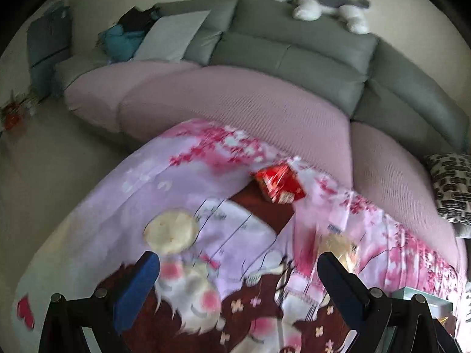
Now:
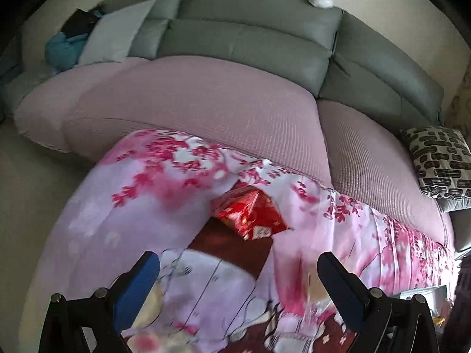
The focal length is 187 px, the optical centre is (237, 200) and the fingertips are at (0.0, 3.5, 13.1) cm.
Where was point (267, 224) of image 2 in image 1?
[292, 190]
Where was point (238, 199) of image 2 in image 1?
[271, 168]
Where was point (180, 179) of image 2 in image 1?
[227, 157]
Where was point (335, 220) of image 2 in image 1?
[350, 212]
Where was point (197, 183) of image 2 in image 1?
[240, 161]
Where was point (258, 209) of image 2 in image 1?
[286, 179]
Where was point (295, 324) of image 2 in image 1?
[304, 285]
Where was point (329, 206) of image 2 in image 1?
[345, 199]
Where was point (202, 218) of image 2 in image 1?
[241, 183]
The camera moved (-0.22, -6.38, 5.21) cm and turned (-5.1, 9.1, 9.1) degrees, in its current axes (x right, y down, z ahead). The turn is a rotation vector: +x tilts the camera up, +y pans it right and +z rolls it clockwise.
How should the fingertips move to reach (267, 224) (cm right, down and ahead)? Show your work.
In image 1: (292, 190)
Lens distortion: small
Corrected for the turn = (292, 190) rotated by (5.1, -9.1, -9.1) degrees = (258, 168)
Parallax in y = 168 − 224 = -56 px
Pixels from centre = 168 − 200 = -32 px
Depth = (focal length × move down − pixels from centre × move ahead) / parallax = (187 × (-6.38) − (-32) × 5.21) / (-56) = (-1193.06 − (-166.72)) / (-56) = -1026.34 / (-56) = 18.3 cm
Right of the camera = (x − centre x) × depth / focal length = (267 − 237) × 18.3 / 187 = 2.9 cm
Down from the camera = (y − centre y) × depth / focal length = (224 − 200) × 18.3 / 187 = 2.3 cm
From the fingertips = (right, down, depth) − fingertips = (2.9, 2.3, 18.3) − (0.0, 3.5, 13.1) = (2.9, -1.2, 5.2) cm
Would the fingertips close on that exact spot? no
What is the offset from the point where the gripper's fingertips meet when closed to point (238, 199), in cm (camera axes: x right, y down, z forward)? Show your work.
In image 1: (271, 168)
Lens distortion: small
Corrected for the turn = (271, 168) rotated by (5.1, -9.1, -9.1) degrees = (235, 148)
Parallax in y = 148 − 199 = -51 px
Pixels from centre = 148 − 200 = -52 px
Depth = (focal length × move down − pixels from centre × move ahead) / parallax = (187 × (-6.38) − (-52) × 5.21) / (-51) = (-1193.06 − (-270.92)) / (-51) = -922.14 / (-51) = 18.1 cm
Right of the camera = (x − centre x) × depth / focal length = (238 − 237) × 18.1 / 187 = 0.1 cm
Down from the camera = (y − centre y) × depth / focal length = (199 − 200) × 18.1 / 187 = -0.1 cm
From the fingertips = (right, down, depth) − fingertips = (0.1, -0.1, 18.1) − (0.0, 3.5, 13.1) = (0.1, -3.6, 5.0) cm
Would the fingertips close on that exact spot? no
